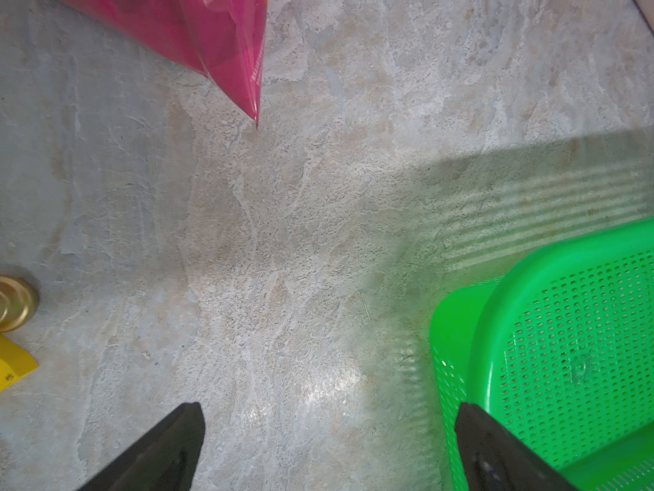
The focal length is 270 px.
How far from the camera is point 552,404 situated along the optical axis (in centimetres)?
24.3

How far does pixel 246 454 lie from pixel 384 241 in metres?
0.17

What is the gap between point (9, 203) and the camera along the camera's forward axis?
0.16 meters

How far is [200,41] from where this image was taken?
0.12 m

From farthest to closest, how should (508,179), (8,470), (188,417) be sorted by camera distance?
1. (508,179)
2. (8,470)
3. (188,417)

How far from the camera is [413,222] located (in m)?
0.22

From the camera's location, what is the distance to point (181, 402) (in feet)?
0.59

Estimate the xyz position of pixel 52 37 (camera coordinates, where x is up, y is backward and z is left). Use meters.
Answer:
(0.114, -0.167, 0.161)

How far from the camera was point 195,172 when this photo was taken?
0.604 ft

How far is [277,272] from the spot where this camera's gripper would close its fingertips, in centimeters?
11.4

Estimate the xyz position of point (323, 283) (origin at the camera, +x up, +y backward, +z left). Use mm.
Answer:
(-27, -203, 2)

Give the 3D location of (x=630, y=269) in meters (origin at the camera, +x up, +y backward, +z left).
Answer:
(-0.022, -0.264, -0.301)

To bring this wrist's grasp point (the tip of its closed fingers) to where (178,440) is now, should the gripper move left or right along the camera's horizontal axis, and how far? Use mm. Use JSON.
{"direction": "left", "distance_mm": 45}

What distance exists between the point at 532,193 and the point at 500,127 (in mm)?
63

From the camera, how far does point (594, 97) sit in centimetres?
26.0

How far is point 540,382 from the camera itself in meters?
0.24

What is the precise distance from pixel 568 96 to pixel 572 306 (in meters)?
0.18

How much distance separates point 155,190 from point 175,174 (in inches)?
0.62

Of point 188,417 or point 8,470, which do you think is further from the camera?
point 8,470

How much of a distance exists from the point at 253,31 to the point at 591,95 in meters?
0.32

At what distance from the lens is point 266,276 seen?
0.19m

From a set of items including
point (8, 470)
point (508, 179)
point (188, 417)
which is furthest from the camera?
point (508, 179)

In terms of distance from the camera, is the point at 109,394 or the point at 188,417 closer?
the point at 188,417

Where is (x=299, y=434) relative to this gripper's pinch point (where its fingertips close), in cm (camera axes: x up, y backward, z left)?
(-7.7, -10.5, 2.2)

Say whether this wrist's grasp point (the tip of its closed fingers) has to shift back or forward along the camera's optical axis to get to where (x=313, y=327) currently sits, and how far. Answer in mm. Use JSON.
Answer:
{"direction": "forward", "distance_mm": 108}

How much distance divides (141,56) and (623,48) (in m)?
0.42

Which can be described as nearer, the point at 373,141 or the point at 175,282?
the point at 175,282
